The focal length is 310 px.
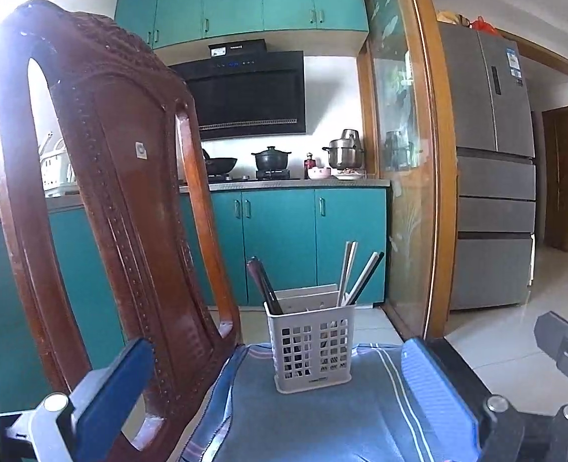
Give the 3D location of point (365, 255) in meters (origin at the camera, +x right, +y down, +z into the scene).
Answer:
(0.487, 0.139, 1.783)

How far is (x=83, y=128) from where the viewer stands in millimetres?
258

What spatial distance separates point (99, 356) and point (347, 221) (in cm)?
143.8

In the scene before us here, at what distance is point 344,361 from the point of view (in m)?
0.49

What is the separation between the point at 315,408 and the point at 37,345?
40.7cm

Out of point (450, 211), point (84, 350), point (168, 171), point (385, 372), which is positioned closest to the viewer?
point (84, 350)

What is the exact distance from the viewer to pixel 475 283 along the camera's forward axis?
1.60 m

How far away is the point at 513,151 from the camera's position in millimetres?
1483

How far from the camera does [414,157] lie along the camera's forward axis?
132.2 centimetres

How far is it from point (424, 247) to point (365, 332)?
1.940 ft

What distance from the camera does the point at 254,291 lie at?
1.84 metres

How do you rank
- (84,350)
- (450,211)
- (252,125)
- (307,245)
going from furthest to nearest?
(252,125)
(307,245)
(450,211)
(84,350)

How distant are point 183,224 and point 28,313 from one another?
28.6 cm

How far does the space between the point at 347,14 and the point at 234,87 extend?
0.92 m

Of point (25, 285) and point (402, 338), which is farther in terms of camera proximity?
point (402, 338)

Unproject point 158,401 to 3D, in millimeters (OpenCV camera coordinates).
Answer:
(-144, 193, 292)

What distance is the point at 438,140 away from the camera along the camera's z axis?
106.0 centimetres

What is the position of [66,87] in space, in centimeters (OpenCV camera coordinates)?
(-21.9, -15.2, 23.0)

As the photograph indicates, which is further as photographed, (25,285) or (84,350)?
(84,350)

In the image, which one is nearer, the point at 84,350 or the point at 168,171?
the point at 84,350

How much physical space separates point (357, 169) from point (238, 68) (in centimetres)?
105.7

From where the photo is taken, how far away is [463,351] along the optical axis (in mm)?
1247

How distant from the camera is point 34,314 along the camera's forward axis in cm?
17.1
